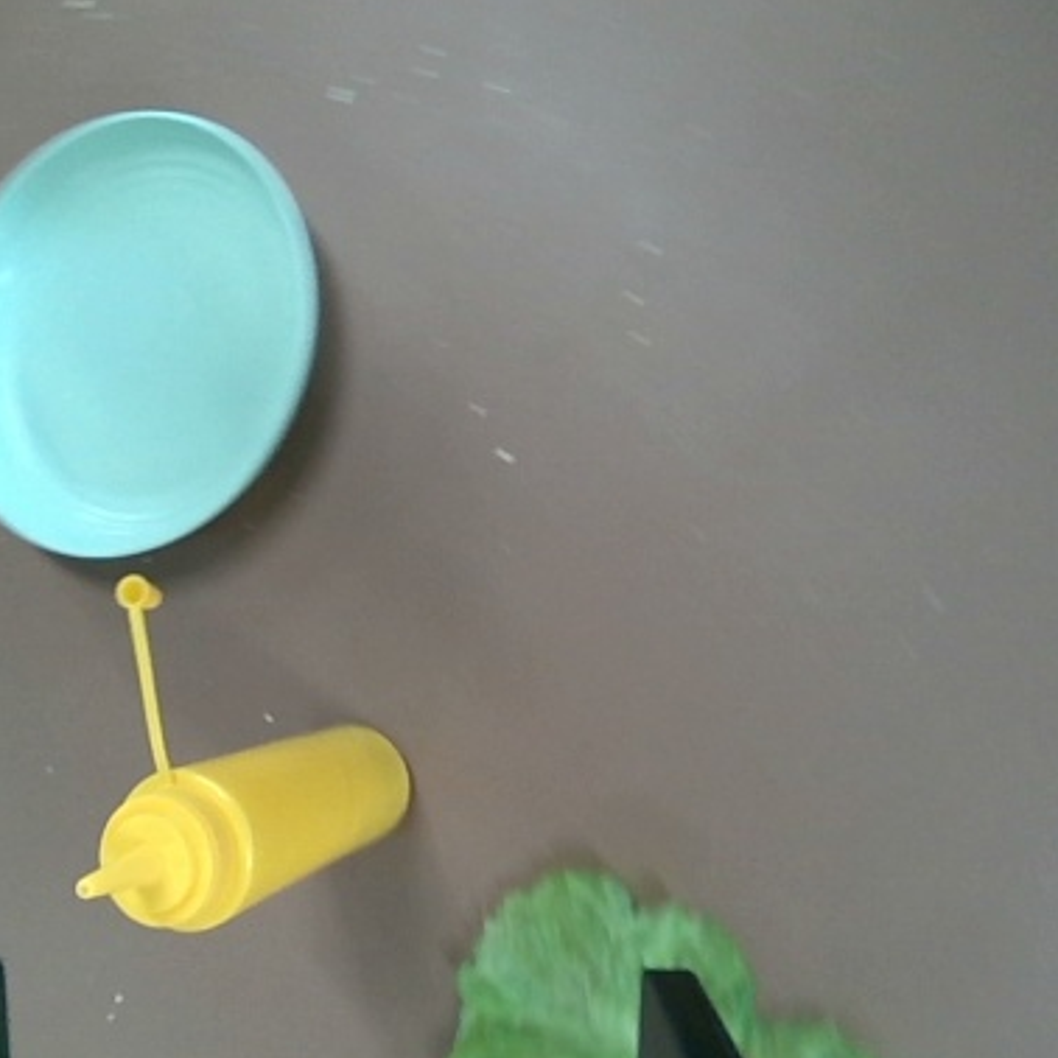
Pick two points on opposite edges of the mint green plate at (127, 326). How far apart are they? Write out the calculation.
Physical size ≈ 19.6 cm
Edges: (127, 116), (127, 552)
Size in the image = 552 − 116 = 436 px
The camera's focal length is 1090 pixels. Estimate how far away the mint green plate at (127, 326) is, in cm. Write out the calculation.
Distance from the camera = focal length × physical size / size in the image = 1090 × 19.6 / 436 = 49.0 cm
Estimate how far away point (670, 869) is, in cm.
39.5
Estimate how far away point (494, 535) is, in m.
0.43
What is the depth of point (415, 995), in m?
0.43
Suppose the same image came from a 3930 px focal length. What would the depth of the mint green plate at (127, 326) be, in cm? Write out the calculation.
Distance from the camera = focal length × physical size / size in the image = 3930 × 19.6 / 436 = 176.7 cm
